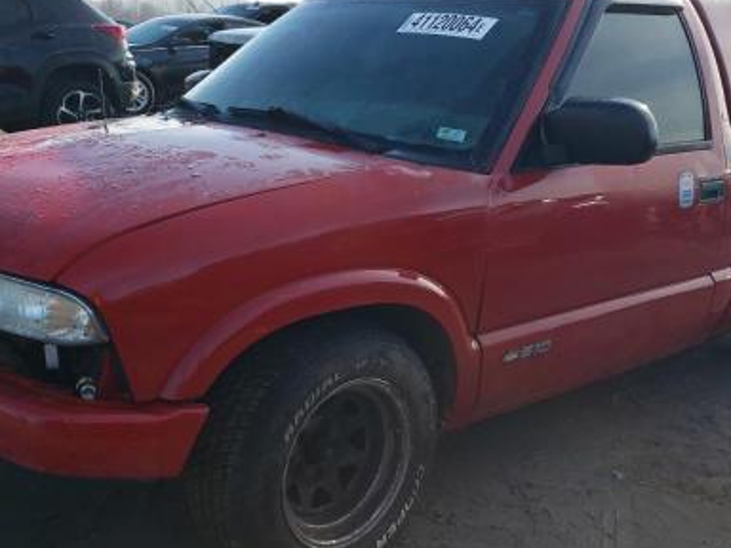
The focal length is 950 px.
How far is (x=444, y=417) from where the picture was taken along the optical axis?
9.83ft

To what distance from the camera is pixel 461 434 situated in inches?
149

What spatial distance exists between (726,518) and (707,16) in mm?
1965

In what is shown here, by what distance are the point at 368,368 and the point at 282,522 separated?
0.47 meters

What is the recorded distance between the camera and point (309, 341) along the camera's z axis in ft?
8.21

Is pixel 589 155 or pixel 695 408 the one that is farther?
pixel 695 408

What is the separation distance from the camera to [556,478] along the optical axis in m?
3.45

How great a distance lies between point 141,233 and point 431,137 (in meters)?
1.10

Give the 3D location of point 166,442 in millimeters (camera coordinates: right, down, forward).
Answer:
(-469, 397, 2228)

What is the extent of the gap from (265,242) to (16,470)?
149 centimetres

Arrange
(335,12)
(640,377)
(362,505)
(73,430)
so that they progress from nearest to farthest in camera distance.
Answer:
(73,430) → (362,505) → (335,12) → (640,377)

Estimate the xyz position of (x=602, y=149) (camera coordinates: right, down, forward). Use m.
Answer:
(0.71, -0.37, 2.85)

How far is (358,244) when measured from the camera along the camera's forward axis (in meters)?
2.51

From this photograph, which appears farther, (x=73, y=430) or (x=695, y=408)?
(x=695, y=408)

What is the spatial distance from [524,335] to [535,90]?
0.78m

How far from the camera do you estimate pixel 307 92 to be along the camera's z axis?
3.34 metres

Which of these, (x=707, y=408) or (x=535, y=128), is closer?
(x=535, y=128)

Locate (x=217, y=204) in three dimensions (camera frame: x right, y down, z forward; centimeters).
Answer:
(-37, -17, 238)

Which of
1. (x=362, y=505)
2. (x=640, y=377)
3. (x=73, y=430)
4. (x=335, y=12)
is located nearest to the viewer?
(x=73, y=430)

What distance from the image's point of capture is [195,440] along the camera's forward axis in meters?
2.31

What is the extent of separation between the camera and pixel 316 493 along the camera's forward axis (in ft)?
8.95

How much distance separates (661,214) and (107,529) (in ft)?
7.10

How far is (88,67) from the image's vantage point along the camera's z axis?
929cm
